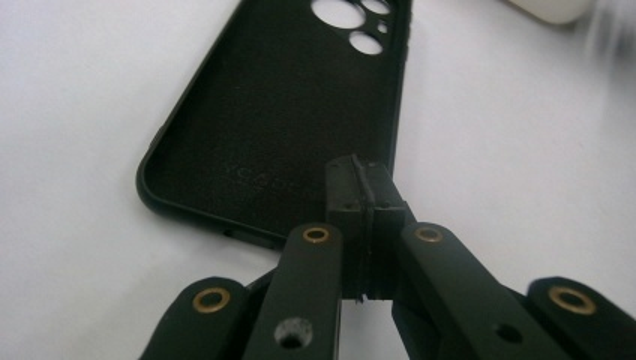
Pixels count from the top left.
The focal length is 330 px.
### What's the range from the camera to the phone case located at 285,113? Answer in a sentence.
Looking through the camera, the phone case located at 285,113 is about 12.1 cm away.

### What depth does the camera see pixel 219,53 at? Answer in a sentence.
The estimated depth of pixel 219,53 from the camera is 13.6 cm.

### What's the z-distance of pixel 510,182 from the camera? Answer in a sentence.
From the viewpoint of this photo, pixel 510,182 is 13.9 cm away.

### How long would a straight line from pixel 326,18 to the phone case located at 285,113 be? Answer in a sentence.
The 3D distance between pixel 326,18 and the phone case located at 285,113 comes to 7.5 cm.

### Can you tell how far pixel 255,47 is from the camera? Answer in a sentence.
Measured from the camera, pixel 255,47 is 14.2 cm away.

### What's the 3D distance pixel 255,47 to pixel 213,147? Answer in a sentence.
A string stretched from pixel 255,47 to pixel 213,147 would measure 5.6 cm.

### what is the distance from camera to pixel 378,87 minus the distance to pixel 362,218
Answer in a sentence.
The extra depth of pixel 378,87 over pixel 362,218 is 7.4 cm.

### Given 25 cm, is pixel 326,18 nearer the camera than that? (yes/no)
yes

